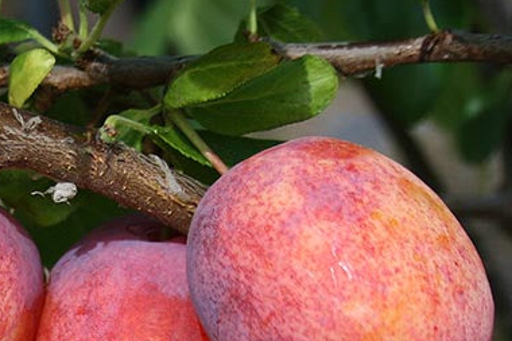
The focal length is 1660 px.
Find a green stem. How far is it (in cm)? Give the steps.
Location: (197, 140)
Edges: (170, 111), (225, 171)
Apparent size = sqrt((225 - 170)^2 + (171 - 111)^2) = 81 px
Physical size ≈ 1.4 cm
Distance from the camera = focal length * physical size / apparent size = 1660 * 1.4 / 81 = 28.7 cm
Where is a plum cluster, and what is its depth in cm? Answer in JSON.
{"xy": [125, 321], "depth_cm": 26.7}
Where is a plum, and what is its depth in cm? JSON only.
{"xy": [338, 289], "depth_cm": 24.3}
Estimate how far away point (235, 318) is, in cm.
25.0
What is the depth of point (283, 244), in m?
0.247
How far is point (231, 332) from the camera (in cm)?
25.1
